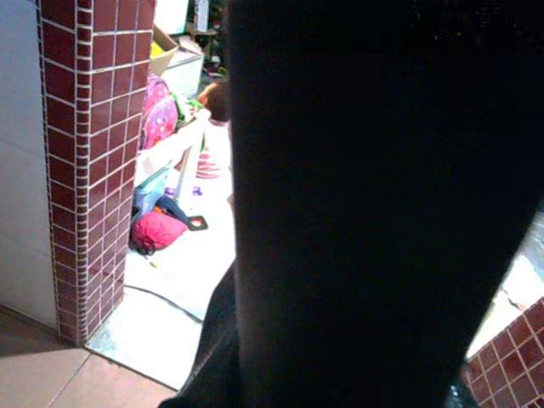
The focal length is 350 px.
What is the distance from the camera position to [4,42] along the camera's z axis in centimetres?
48.9

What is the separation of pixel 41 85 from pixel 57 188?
175 mm

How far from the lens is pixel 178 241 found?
1203 mm

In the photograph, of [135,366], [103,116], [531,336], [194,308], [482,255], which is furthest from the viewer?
[194,308]

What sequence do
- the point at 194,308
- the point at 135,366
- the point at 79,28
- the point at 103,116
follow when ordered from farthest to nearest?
1. the point at 194,308
2. the point at 135,366
3. the point at 103,116
4. the point at 79,28

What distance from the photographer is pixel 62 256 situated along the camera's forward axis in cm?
67.8

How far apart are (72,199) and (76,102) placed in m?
0.181

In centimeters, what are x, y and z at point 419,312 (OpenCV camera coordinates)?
(2.6, 2.1, 6.2)

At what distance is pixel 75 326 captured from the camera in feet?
2.614

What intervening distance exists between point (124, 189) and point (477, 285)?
2.463 ft

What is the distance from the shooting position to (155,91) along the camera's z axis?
861mm

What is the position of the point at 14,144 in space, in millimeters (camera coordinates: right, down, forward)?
(-441, -91, 580)

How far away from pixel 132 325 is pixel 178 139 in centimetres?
53.0

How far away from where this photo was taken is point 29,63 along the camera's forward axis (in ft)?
1.619

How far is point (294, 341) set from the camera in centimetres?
7.0

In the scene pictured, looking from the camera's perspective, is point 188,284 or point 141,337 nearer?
point 141,337

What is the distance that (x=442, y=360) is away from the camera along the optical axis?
0.221 feet

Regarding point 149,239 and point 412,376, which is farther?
point 149,239

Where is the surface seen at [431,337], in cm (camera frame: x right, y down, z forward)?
(3.0, 2.6, 6.4)

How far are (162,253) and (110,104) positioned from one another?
2.232ft

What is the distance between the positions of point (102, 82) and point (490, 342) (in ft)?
3.120

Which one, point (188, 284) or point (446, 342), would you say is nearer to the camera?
point (446, 342)

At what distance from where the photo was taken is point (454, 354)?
66mm
